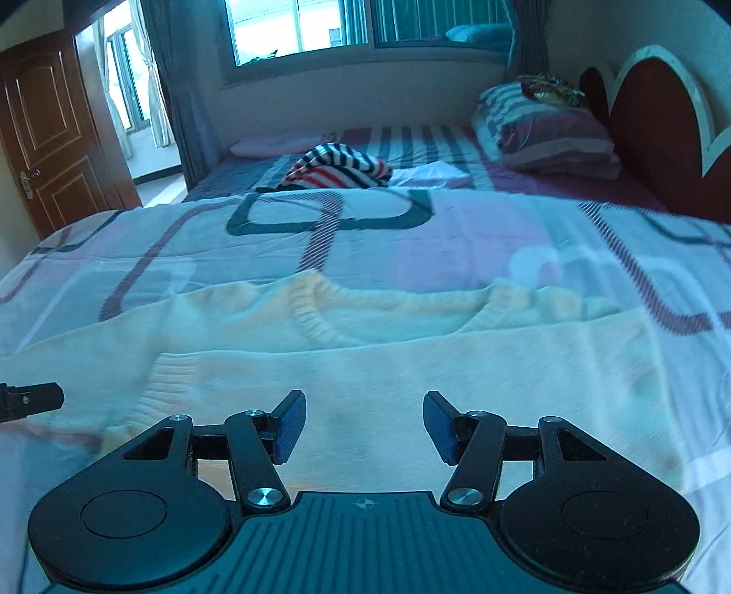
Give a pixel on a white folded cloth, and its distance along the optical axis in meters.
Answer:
(432, 176), 0.975 meters

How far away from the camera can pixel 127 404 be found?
211 millimetres

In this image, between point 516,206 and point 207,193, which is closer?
point 516,206

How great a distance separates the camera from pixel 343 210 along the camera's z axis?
1.249 feet

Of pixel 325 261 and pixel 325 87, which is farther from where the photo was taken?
pixel 325 87

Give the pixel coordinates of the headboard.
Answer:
[658, 119]

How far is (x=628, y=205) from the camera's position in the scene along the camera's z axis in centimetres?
86.4

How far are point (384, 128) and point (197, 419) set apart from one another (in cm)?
177.7

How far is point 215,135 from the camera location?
169.9cm

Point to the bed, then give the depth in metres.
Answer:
(411,238), 0.329 metres

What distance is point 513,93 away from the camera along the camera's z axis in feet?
3.66

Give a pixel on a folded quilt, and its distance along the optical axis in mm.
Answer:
[544,137], 986 mm

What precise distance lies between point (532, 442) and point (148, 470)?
9.4 centimetres

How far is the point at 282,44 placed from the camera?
1.59m

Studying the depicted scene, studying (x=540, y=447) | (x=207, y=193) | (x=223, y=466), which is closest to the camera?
(x=540, y=447)

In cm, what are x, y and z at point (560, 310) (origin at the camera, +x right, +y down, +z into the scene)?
(15.0, -0.4, 23.2)

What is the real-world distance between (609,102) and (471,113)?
0.76 m

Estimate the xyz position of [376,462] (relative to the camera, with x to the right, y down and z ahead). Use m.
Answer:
(0.006, 0.078, 0.170)

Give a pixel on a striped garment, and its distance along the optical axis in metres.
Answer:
(338, 167), 0.815 metres

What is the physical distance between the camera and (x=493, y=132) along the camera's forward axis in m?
1.18

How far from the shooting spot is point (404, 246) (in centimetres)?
32.0

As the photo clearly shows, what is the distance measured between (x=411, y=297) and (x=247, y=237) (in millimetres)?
209
